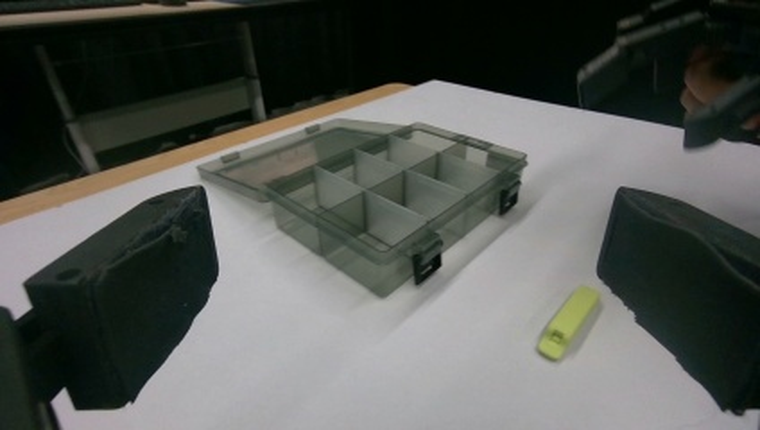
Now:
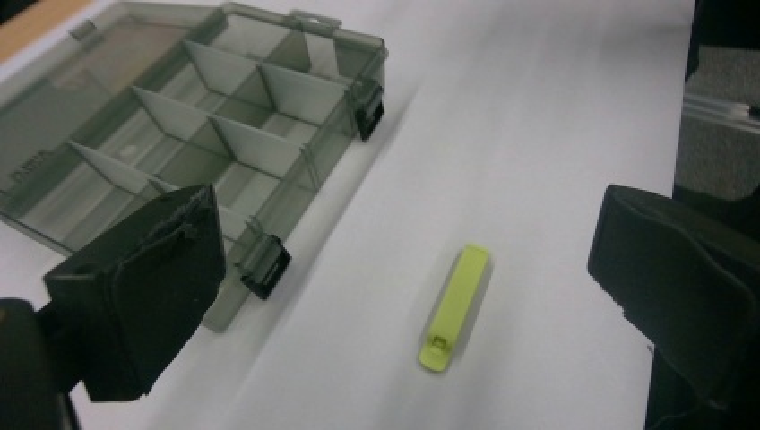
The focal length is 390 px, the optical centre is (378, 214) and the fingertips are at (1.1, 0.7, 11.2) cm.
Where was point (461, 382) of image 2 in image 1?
[573, 371]
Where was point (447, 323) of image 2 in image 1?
[564, 324]
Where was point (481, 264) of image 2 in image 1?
[592, 298]
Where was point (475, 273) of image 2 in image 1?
[588, 300]
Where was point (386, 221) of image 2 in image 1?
[514, 263]
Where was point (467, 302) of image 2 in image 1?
[581, 316]
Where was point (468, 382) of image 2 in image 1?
[580, 373]
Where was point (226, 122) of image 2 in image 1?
[414, 175]
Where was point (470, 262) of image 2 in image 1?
[584, 293]
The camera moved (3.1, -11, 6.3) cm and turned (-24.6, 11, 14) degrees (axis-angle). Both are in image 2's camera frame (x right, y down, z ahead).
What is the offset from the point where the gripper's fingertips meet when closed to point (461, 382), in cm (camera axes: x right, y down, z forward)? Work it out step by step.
Match in image 1: (573, 371)
Lens distortion: small
With the camera's turn undone = (573, 371) rotated by (24.6, -11, -14) degrees = (488, 156)
Disparity in y = 156 - 382 = -226 px
Pixels from centre = 156 - 214 = -58 px
Depth = (focal length × move down - pixels from centre × move ahead) / disparity = (390 × (-11) - (-58) × 6.3) / (-226) = (-4290 - (-365.4)) / (-226) = -3924.6 / (-226) = 17.4 cm
Right of the camera = (x - centre x) × depth / focal length = (461 - 378) × 17.4 / 390 = 3.7 cm
Down from the camera = (y - centre y) × depth / focal length = (382 - 214) × 17.4 / 390 = 7.5 cm
From the fingertips = (right, down, depth) - fingertips = (3.7, 7.5, 17.4) - (1.1, 0.7, 11.2) = (2.6, 6.8, 6.2) cm
If I closed now, would that point be between the fingertips? no
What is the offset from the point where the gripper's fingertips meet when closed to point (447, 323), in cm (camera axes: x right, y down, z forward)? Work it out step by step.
Match in image 1: (564, 324)
Lens distortion: small
With the camera's turn undone = (564, 324) rotated by (24.6, -11, -14) degrees = (477, 117)
Disparity in y = 117 - 323 = -206 px
Pixels from centre = 117 - 214 = -97 px
Depth = (focal length × move down - pixels from centre × move ahead) / disparity = (390 × (-11) - (-97) × 6.3) / (-206) = (-4290 - (-611.1)) / (-206) = -3678.9 / (-206) = 17.9 cm
Right of the camera = (x - centre x) × depth / focal length = (447 - 378) × 17.9 / 390 = 3.2 cm
Down from the camera = (y - centre y) × depth / focal length = (323 - 214) × 17.9 / 390 = 5.0 cm
From the fingertips = (right, down, depth) - fingertips = (3.2, 5.0, 17.9) - (1.1, 0.7, 11.2) = (2.1, 4.3, 6.7) cm
If I closed now, would that point be between the fingertips? no
